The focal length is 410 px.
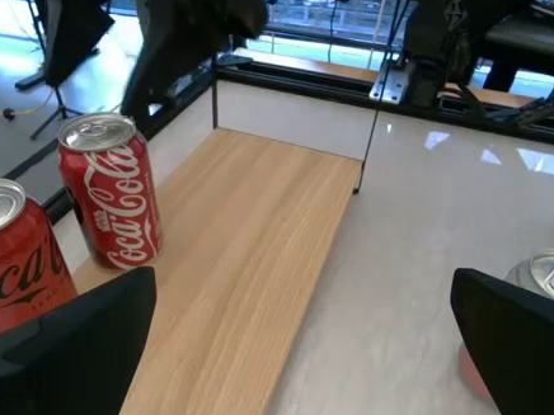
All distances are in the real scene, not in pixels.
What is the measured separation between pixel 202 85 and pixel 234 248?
439mm

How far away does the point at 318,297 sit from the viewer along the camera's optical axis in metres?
0.40

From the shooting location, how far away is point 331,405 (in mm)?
320

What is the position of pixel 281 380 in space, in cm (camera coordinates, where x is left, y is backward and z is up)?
(-0.3, -33.3, -14.1)

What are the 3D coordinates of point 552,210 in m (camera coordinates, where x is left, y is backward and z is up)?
(-0.344, -0.532, -0.004)

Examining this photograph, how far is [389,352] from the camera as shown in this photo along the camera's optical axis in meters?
0.36

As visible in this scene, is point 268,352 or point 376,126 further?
point 376,126

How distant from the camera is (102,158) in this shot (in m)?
0.27

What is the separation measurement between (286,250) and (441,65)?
17.19 inches

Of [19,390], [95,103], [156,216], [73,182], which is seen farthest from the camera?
[95,103]

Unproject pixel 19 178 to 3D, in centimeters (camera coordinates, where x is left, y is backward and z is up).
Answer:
(126.5, -193.9, 14.4)

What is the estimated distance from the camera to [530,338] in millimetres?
80

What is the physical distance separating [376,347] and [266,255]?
0.414 feet

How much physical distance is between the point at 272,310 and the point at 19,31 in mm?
4037

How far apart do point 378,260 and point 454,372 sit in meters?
0.13

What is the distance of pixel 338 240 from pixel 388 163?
0.18 m

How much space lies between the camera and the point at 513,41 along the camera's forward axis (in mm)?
892

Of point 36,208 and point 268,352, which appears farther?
point 268,352

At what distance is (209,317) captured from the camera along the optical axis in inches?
12.68

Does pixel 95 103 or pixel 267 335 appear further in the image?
pixel 95 103

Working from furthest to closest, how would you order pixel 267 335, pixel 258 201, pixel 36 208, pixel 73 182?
pixel 258 201, pixel 267 335, pixel 73 182, pixel 36 208

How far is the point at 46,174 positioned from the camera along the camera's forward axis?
1.98 meters

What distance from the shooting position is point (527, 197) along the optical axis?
1.798 ft
